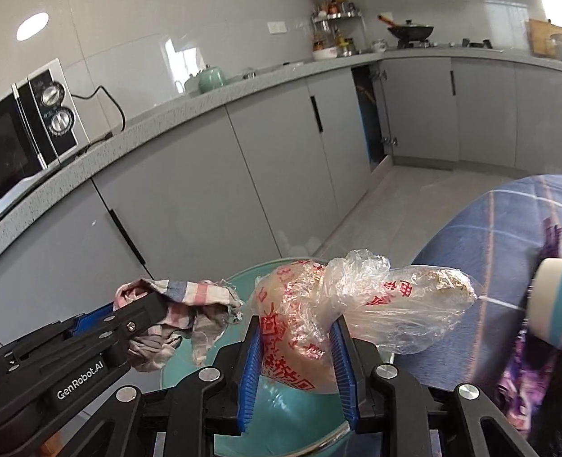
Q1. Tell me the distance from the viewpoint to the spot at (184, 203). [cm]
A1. 65.2cm

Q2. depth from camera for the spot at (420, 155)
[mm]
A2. 1614mm

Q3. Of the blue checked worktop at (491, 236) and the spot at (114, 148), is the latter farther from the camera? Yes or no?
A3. yes

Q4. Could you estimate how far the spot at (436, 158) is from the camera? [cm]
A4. 154.9cm

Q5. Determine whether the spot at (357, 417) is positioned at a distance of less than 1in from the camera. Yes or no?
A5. no

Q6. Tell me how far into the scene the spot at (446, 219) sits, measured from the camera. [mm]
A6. 1188mm

